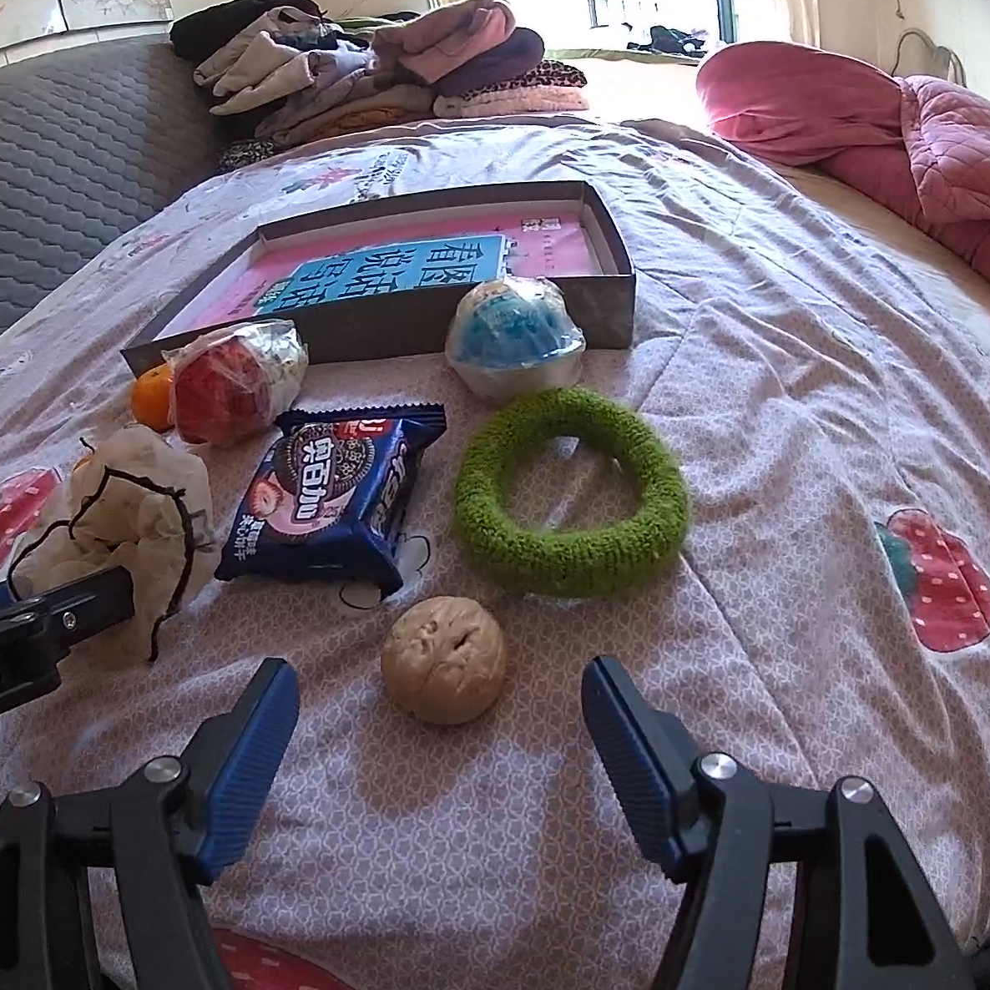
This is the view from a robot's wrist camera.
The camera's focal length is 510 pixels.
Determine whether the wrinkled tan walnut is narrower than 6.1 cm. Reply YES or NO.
YES
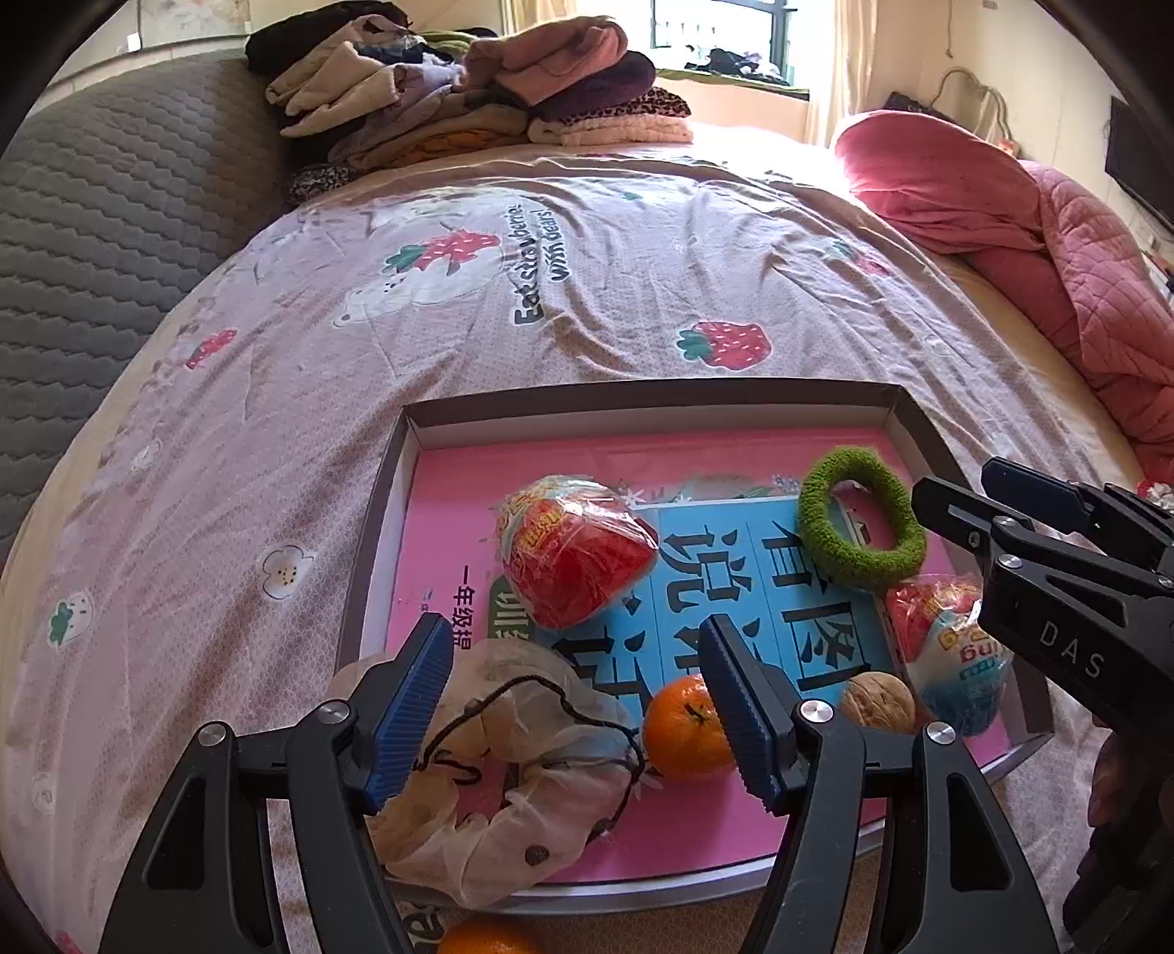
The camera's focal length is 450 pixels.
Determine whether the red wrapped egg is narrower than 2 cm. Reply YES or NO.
NO
